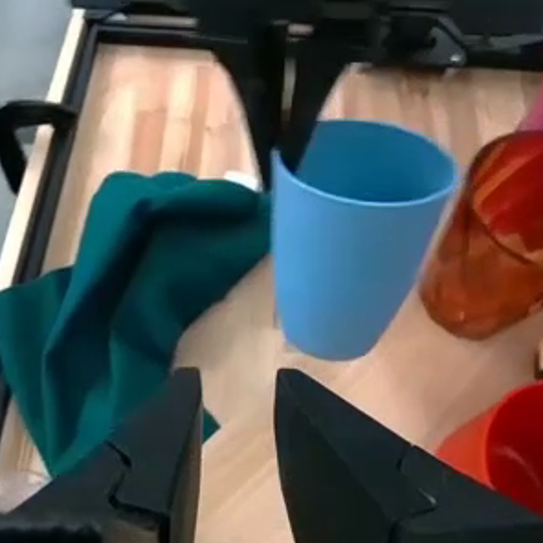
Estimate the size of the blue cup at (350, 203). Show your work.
Actual span ≈ 12.7 cm
Edge pixels: (292, 343), (384, 123)
Span in pixels = √((384 - 292)² + (343 - 123)²) = 238 px
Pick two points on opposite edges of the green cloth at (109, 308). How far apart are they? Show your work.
Actual span ≈ 27.5 cm
Edge pixels: (18, 404), (230, 182)
Span in pixels = √((230 - 18)² + (404 - 182)²) = 307 px
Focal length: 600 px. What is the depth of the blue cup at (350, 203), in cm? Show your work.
Distance = focal length · actual span / span in pixels = 600 · 12.7 / 238 = 32.0 cm
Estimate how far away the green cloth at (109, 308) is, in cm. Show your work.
Distance = focal length · actual span / span in pixels = 600 · 27.5 / 307 = 53.7 cm
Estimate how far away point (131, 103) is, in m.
0.671
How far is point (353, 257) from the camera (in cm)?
27.5
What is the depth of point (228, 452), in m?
0.353
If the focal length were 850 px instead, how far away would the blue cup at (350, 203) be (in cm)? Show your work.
Distance = focal length · actual span / span in pixels = 850 · 12.7 / 238 = 45.4 cm
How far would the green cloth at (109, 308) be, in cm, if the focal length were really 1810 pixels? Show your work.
Distance = focal length · actual span / span in pixels = 1810 · 27.5 / 307 = 162.1 cm
